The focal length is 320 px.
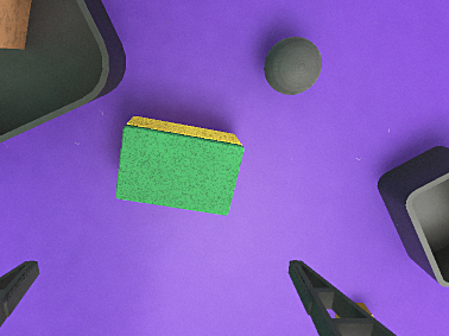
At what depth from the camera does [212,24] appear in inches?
9.30

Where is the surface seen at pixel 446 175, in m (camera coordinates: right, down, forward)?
(0.166, 0.005, 0.257)

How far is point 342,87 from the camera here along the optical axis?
264mm

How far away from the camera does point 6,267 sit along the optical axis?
28.1cm

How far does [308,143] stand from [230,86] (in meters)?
0.083

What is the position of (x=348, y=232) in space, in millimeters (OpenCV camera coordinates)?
(115, 60, 310)

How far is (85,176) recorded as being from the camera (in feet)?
0.858

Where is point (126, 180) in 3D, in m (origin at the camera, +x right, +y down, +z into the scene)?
(-0.071, 0.009, 0.225)

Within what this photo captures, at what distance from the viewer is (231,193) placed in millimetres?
238

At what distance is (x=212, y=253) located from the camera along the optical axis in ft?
0.987

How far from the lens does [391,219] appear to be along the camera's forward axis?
0.311 m

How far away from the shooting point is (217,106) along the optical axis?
25.6 cm

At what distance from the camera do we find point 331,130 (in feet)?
0.901

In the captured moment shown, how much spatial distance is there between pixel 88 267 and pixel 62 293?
4.1 cm
